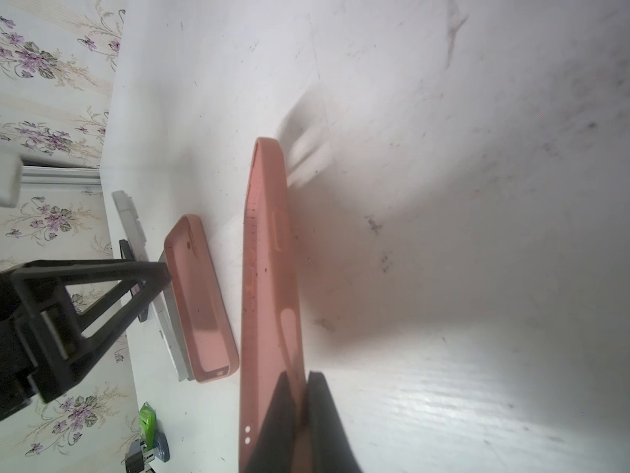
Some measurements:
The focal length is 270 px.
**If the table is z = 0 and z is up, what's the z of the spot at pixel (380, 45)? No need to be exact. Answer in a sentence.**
Relative to the table, the height of the spot at pixel (380, 45) is 0.00 m.

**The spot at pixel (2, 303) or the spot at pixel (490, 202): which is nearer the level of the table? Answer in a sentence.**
The one that's lower is the spot at pixel (490, 202).

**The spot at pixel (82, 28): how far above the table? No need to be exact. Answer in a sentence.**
The spot at pixel (82, 28) is 0.04 m above the table.

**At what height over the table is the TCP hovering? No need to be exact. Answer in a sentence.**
The fingertips are 0.05 m off the table.

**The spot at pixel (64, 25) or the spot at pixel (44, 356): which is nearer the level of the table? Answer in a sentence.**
The one that's lower is the spot at pixel (64, 25).

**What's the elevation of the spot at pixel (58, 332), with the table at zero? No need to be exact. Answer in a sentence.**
Relative to the table, the height of the spot at pixel (58, 332) is 0.11 m.

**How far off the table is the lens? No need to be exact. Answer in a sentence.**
The camera is 0.11 m above the table.

